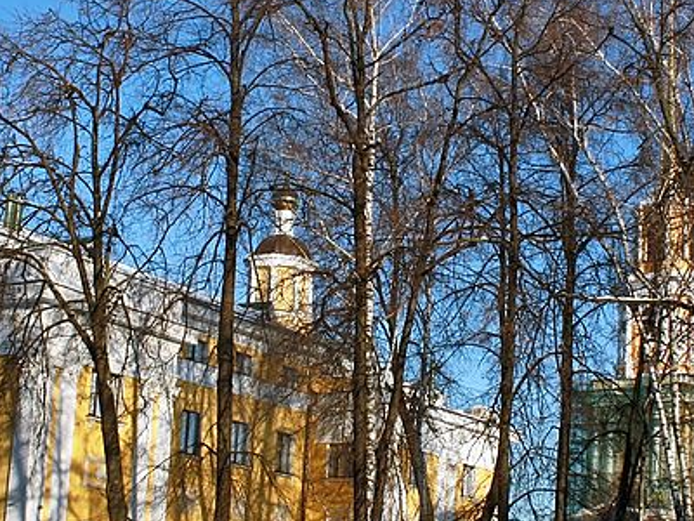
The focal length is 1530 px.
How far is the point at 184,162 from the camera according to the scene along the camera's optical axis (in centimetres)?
2153

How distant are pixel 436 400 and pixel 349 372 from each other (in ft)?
4.64

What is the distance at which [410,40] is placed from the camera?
22609 millimetres

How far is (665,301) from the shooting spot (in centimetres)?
1802

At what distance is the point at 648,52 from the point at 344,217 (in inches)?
242

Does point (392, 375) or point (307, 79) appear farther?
point (307, 79)

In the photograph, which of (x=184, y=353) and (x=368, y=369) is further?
(x=184, y=353)

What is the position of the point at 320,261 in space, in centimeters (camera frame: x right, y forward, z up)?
(-46, 2684, -1)

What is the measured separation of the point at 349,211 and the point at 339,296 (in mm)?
2158

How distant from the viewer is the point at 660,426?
81.4 feet

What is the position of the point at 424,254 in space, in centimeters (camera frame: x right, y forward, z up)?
(95, 1888, 8)

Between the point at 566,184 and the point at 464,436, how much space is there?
1576 cm

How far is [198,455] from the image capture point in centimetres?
3203

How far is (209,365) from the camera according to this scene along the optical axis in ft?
96.3

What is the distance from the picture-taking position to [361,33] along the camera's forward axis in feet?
70.0

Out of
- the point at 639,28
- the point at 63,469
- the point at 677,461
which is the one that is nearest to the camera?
the point at 639,28

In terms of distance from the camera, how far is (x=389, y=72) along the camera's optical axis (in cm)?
2650

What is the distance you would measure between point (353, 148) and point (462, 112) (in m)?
3.53

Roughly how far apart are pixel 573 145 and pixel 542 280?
5184mm

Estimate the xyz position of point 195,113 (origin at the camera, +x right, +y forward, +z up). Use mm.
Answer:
(-2136, 21667, 2068)

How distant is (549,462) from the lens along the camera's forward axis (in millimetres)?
21528

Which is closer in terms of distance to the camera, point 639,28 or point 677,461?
point 639,28

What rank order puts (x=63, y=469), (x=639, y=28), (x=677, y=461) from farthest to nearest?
(x=63, y=469) → (x=677, y=461) → (x=639, y=28)
